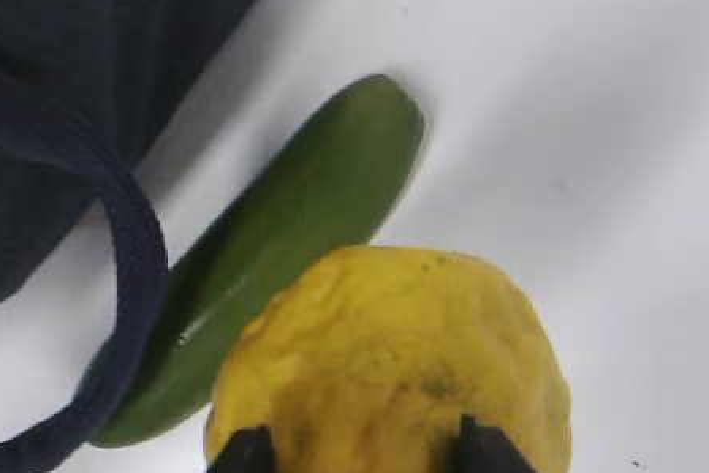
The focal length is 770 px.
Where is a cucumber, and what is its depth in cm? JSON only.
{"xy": [333, 184], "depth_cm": 27.0}
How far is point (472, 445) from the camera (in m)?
0.109
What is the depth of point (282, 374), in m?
0.127
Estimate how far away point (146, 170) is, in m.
0.320
